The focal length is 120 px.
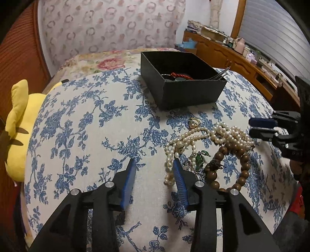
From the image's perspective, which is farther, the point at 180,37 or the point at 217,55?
the point at 180,37

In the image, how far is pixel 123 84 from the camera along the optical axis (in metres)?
0.22

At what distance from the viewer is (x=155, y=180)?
0.422 ft

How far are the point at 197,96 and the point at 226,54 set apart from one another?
1.51 m

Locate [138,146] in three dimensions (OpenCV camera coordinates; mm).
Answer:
(-22, 18, 151)

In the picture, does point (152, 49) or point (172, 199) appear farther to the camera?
point (152, 49)

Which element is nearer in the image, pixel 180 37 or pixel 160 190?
pixel 160 190

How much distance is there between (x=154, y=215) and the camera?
0.11 m

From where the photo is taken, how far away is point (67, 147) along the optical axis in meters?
0.14

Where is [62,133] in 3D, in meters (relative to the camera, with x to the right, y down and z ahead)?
(-0.148, 0.003, 0.148)

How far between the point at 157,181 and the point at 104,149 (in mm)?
78

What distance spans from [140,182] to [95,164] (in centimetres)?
6.0

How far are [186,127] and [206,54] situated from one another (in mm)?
1794

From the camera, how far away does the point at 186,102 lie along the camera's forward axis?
0.623ft

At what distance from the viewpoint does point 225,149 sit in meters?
0.14

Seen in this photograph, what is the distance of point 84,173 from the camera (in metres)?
0.12

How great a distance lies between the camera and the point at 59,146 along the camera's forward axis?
136 mm

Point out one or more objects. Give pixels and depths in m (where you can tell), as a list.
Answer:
- small green-stone pendant [201, 157]: 0.139 m
- open black box [180, 81]: 0.147 m
- bed [81, 124]: 0.162 m
- yellow plush toy [18, 124]
- gold ring [194, 122]
